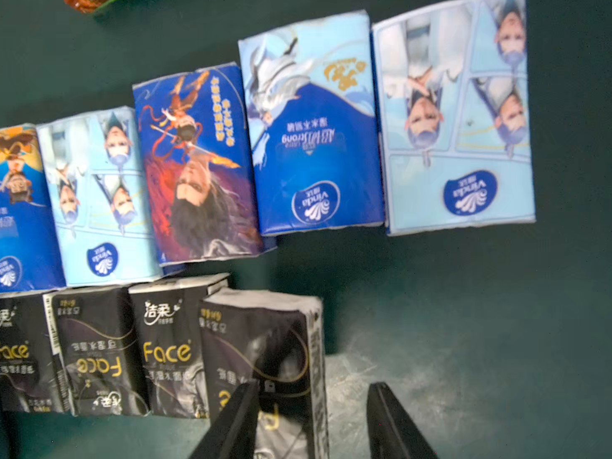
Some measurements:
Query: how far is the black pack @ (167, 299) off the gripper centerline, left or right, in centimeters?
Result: Left by 6.5cm.
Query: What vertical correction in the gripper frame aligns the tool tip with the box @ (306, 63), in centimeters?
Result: Up by 9.8cm.
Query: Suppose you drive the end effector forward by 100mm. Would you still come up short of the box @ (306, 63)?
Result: Nope.
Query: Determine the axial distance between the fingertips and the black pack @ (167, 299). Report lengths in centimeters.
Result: 4.8cm.
